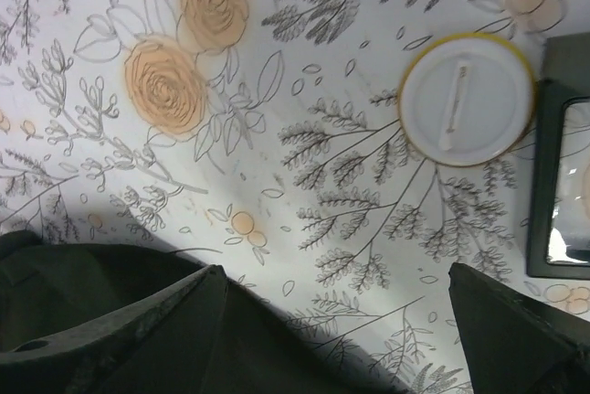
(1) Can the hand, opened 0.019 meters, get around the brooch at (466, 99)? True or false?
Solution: False
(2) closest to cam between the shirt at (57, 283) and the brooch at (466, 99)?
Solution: brooch
